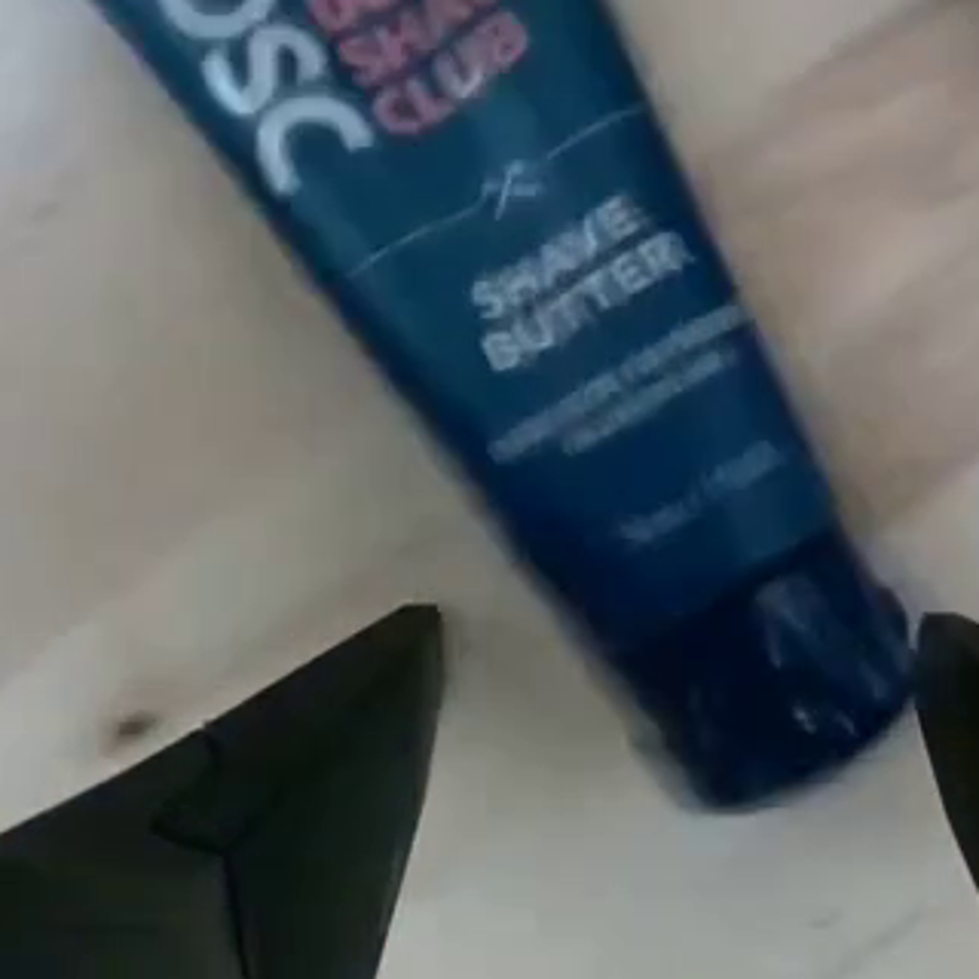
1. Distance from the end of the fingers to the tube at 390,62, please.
About 2.6 inches
